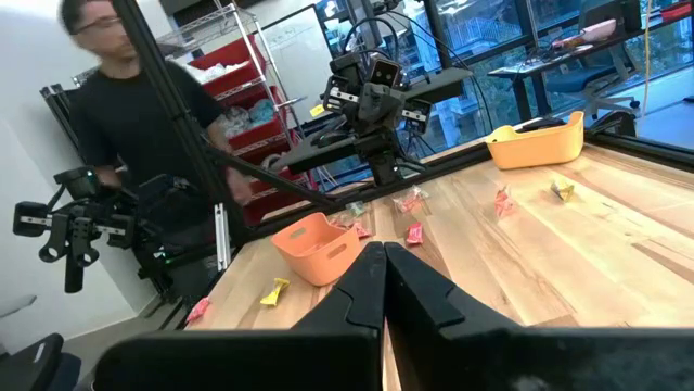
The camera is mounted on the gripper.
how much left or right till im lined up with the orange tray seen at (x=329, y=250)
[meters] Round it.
0.05 meters left
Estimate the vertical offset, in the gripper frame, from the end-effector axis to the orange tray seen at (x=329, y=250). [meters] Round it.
0.18 meters down
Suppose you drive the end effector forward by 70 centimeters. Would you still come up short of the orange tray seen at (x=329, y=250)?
No
